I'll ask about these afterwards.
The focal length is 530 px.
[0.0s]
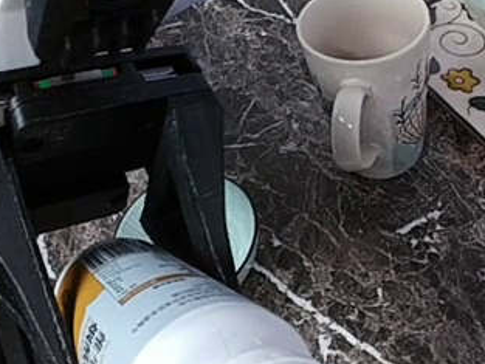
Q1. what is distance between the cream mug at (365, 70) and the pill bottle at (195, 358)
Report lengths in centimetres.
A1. around 25.7 cm

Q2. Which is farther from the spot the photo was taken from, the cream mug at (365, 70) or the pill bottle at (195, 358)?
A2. the cream mug

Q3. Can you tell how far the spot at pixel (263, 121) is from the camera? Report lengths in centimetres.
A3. around 50.3 cm

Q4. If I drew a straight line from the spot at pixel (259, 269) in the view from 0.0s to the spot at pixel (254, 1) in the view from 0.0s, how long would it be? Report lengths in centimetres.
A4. around 36.1 cm

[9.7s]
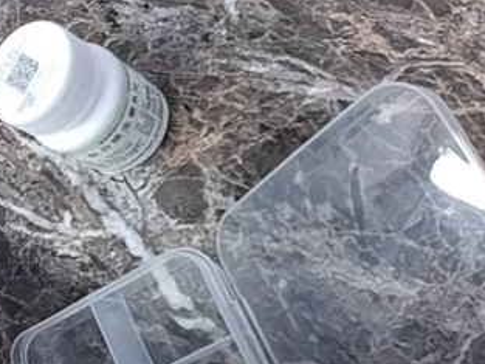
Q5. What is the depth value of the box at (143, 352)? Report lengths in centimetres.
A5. around 14.3 cm

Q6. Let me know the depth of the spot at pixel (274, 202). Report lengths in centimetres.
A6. around 14.3 cm

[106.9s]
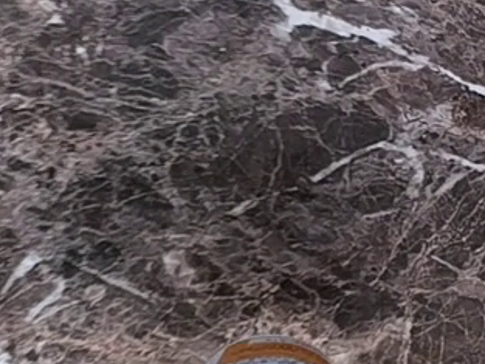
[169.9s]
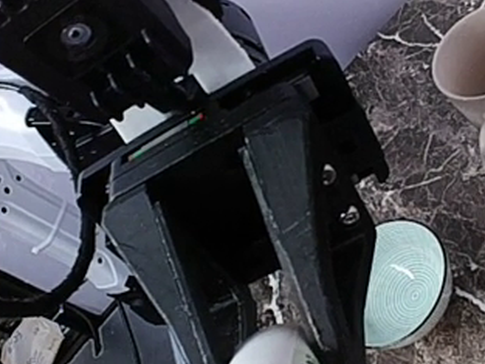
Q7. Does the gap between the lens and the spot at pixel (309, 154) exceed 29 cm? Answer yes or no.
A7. no

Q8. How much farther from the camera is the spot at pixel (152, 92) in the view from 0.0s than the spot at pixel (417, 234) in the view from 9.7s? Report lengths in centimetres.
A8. 4.3 cm

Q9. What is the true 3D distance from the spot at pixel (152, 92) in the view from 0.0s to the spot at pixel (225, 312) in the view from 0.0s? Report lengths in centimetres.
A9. around 8.9 cm

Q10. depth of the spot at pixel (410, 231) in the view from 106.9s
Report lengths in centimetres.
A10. around 23.8 cm

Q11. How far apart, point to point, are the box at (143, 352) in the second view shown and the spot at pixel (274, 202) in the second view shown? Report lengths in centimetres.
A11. around 5.6 cm

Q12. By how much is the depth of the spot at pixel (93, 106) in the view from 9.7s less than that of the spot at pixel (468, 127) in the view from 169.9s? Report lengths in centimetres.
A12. 37.7 cm

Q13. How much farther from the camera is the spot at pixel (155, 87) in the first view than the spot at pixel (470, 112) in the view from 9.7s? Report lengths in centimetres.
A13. 4.1 cm

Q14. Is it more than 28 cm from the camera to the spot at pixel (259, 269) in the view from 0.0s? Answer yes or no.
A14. yes

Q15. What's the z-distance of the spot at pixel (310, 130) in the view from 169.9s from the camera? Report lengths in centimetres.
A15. around 16.2 cm

